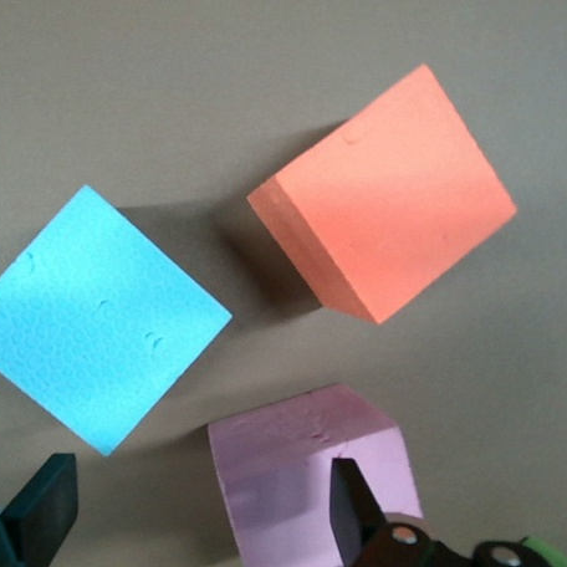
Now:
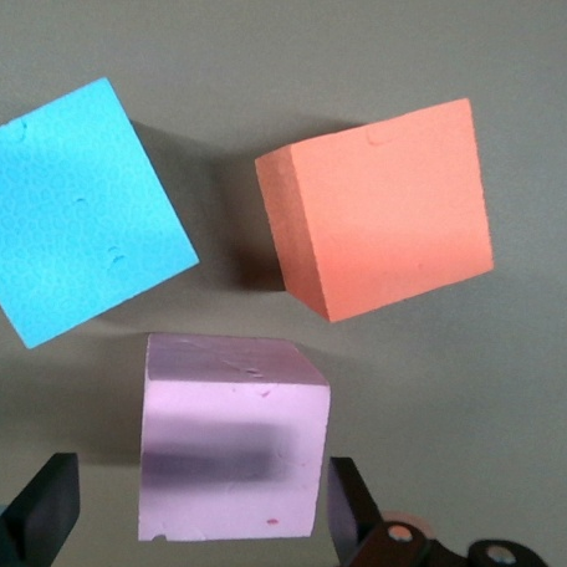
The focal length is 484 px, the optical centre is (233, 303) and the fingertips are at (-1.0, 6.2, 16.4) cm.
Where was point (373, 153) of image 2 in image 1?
[356, 150]
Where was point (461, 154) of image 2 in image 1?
[440, 116]
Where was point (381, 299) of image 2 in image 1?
[418, 283]
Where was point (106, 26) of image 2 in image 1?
[69, 135]
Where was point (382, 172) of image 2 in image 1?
[371, 165]
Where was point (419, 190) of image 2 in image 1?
[414, 167]
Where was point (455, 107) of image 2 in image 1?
[416, 77]
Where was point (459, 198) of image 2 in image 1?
[455, 156]
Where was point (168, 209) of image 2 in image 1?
[186, 279]
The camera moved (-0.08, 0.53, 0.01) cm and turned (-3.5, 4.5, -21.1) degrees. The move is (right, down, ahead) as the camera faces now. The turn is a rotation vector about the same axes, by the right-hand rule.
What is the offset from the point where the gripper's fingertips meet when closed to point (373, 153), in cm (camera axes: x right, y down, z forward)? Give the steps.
Match in image 1: (356, 150)
Lens distortion: small
With the camera's turn undone = (356, 150) rotated by (3.5, -4.5, 21.1) degrees = (371, 169)
Parallax in y = 169 - 153 = 16 px
Pixels from centre = 169 - 303 = -134 px
Depth = (focal length × move down - pixels from centre × move ahead) / parallax = (484 × 0.53 - (-134) × 0.01) / 16 = (256.52 - (-1.34)) / 16 = 257.86 / 16 = 16.1 cm
Right of the camera = (x - centre x) × depth / focal length = (373 - 233) × 16.1 / 484 = 4.7 cm
Down from the camera = (y - centre y) × depth / focal length = (153 - 303) × 16.1 / 484 = -5.0 cm
From the fingertips = (right, down, depth) - fingertips = (4.7, -5.0, 16.1) - (-1.0, 6.2, 16.4) = (5.7, -11.2, -0.3) cm
Would closing now pinch that exact spot? no
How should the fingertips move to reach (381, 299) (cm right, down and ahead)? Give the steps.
Match in image 1: (418, 283)
Lens distortion: small
With the camera's turn undone = (418, 283) rotated by (3.5, -4.5, 21.1) degrees = (377, 314)
Parallax in y = 314 - 299 = 15 px
Pixels from centre = 314 - 303 = 11 px
Depth = (focal length × move down - pixels from centre × move ahead) / parallax = (484 × 0.53 - 11 × 0.01) / 15 = (256.52 - 0.11) / 15 = 256.41 / 15 = 17.1 cm
Right of the camera = (x - centre x) × depth / focal length = (381 - 233) × 17.1 / 484 = 5.2 cm
Down from the camera = (y - centre y) × depth / focal length = (299 - 303) × 17.1 / 484 = -0.1 cm
From the fingertips = (right, down, depth) - fingertips = (5.2, -0.1, 17.1) - (-1.0, 6.2, 16.4) = (6.2, -6.3, 0.7) cm
Would closing now pinch that exact spot? no
